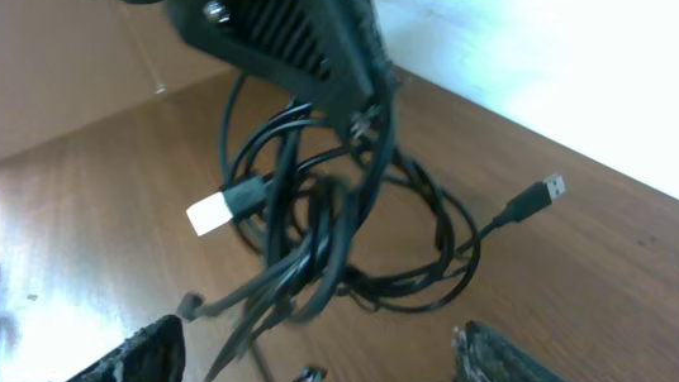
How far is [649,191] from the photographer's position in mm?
474

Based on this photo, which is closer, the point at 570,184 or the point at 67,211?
the point at 570,184

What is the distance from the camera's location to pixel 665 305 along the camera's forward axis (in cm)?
37.1

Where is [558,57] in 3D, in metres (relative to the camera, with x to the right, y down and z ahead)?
(0.268, -0.164, 0.510)

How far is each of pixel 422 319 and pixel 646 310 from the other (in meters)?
0.195

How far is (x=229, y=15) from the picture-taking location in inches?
5.53

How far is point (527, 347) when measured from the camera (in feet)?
1.189

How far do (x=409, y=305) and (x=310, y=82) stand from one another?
325 millimetres

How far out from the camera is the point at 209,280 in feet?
1.562

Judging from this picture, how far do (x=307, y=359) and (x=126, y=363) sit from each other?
0.342 metres

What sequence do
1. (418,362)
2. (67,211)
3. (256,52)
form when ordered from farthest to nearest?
1. (67,211)
2. (418,362)
3. (256,52)

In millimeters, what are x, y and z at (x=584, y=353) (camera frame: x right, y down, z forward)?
(206, 137, 351)

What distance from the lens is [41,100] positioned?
77.9 cm

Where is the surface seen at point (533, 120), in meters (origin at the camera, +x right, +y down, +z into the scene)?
(0.273, -0.099, 0.585)

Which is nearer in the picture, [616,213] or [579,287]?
[579,287]

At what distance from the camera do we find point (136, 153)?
2.396ft

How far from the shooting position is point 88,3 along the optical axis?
2.413 ft

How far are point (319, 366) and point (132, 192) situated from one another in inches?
17.07

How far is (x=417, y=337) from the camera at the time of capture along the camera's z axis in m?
0.385

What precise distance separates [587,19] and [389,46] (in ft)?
1.336

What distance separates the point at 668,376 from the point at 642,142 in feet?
0.837

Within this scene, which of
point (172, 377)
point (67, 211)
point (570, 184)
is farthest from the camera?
point (67, 211)

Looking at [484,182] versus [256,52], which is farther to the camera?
[484,182]
